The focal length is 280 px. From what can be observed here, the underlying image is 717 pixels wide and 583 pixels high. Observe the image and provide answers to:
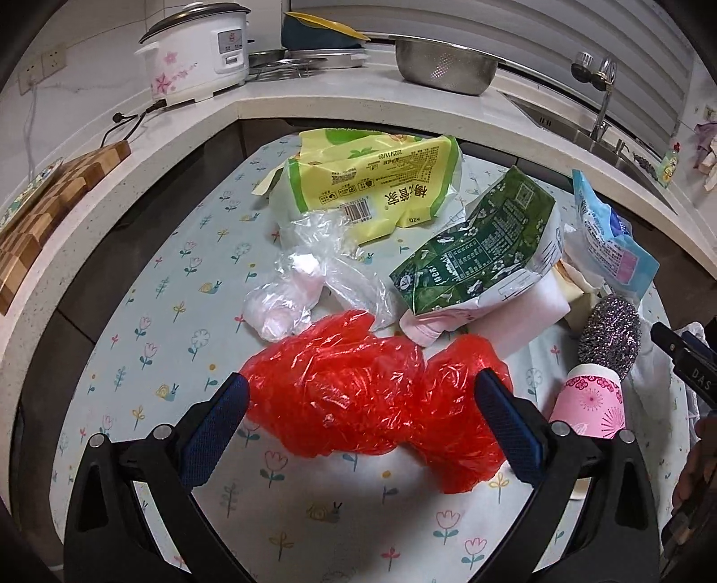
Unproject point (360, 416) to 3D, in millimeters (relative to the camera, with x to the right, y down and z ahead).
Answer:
(0, 54, 110)

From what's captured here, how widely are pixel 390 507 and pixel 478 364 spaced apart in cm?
9.7

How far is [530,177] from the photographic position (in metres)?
0.372

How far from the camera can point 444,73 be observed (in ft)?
1.372

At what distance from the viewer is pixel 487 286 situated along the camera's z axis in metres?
0.145

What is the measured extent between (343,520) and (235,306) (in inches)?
6.78

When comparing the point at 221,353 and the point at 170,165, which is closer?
the point at 221,353

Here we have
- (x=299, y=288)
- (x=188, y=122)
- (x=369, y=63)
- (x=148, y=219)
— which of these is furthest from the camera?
(x=369, y=63)

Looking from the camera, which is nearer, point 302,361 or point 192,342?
point 302,361

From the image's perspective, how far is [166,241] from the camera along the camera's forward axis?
25.3 centimetres

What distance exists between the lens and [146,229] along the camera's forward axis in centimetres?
27.8

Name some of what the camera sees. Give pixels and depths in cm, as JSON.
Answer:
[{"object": "crumpled red plastic bag", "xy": [368, 395], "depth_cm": 11.3}]

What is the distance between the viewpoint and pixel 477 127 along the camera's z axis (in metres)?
0.341

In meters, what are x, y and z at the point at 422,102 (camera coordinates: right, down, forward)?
(0.100, -0.301, 0.358)

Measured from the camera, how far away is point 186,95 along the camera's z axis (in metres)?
0.368

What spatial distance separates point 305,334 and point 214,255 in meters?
0.166

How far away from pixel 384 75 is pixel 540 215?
63.3 cm

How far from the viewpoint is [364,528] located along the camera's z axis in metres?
0.113
